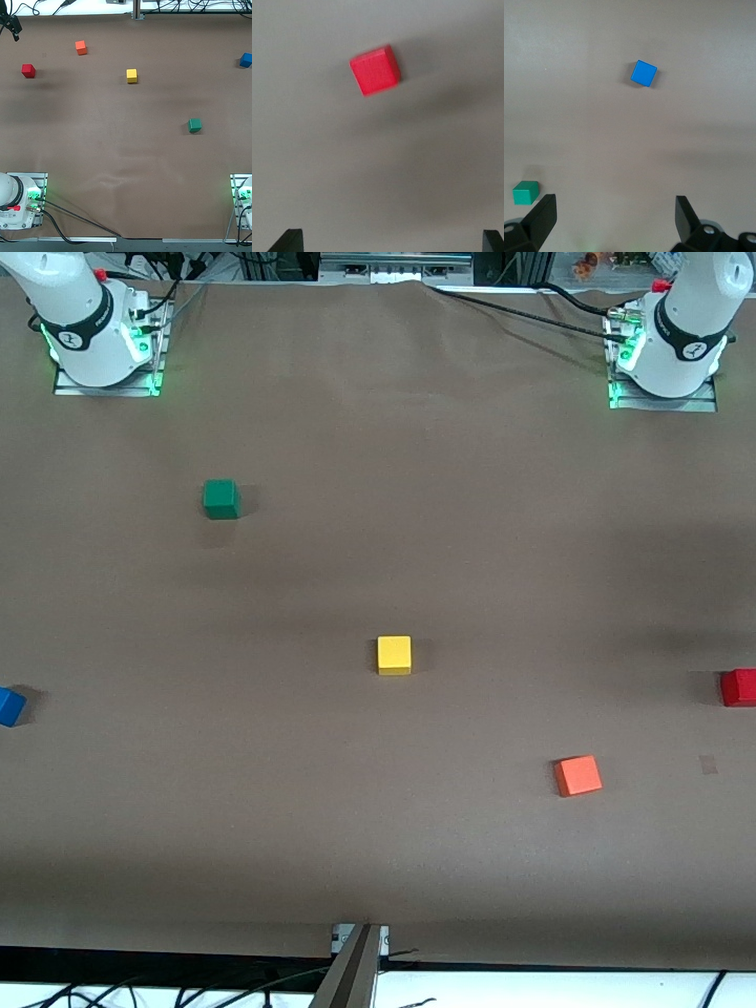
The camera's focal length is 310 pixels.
TCP vertical move in camera frame for the red block at (373, 70): up
lateral correction for the red block at (373, 70): left
the red block at (373, 70) ahead of fingertips along the gripper's axis (centimeters): 23
